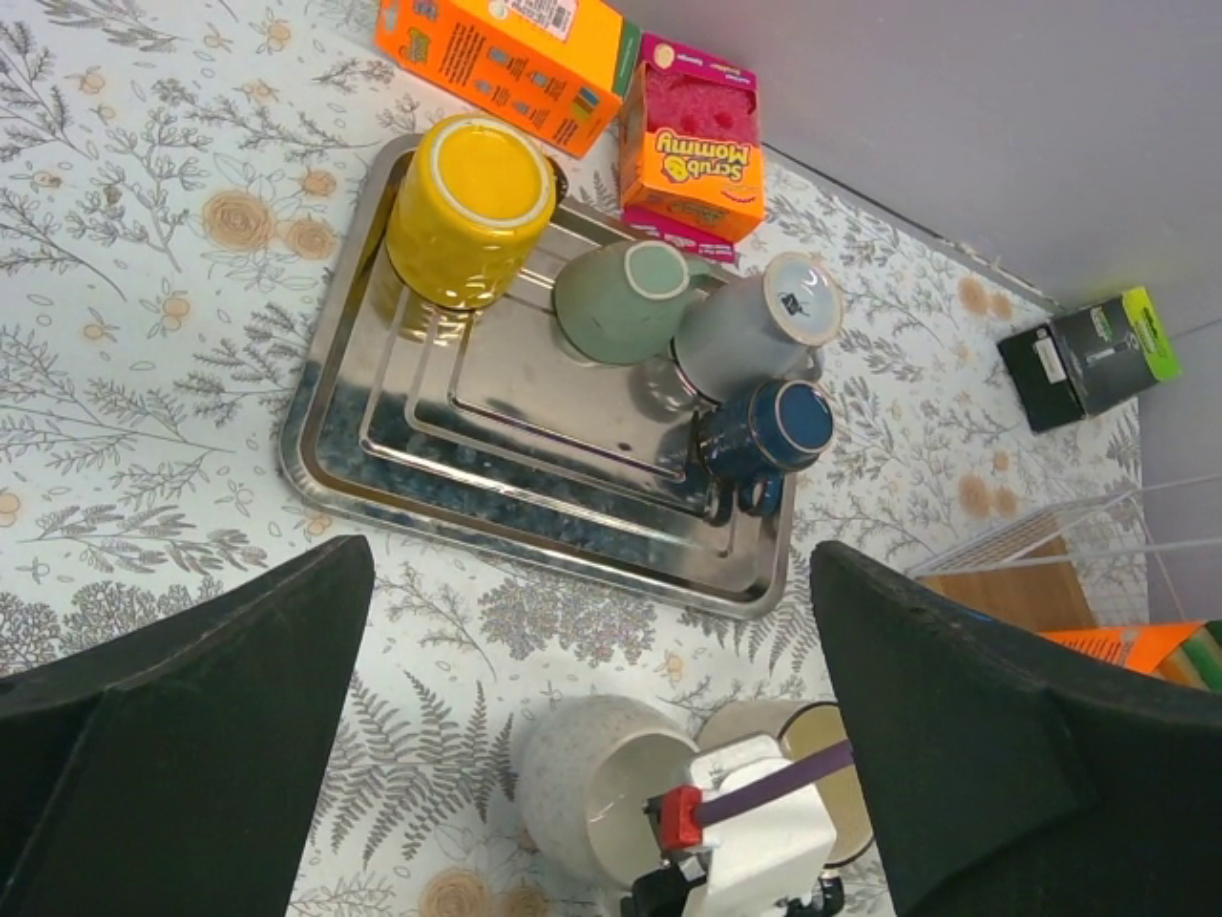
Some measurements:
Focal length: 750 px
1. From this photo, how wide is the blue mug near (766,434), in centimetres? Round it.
6cm
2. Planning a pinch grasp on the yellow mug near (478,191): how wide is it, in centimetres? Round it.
8cm
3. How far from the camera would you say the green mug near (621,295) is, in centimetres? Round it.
48cm
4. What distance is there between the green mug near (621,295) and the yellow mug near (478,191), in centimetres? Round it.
11cm
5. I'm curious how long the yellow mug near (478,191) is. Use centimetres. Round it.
11cm
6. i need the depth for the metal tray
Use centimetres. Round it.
47cm
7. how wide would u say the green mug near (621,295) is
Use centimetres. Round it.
9cm
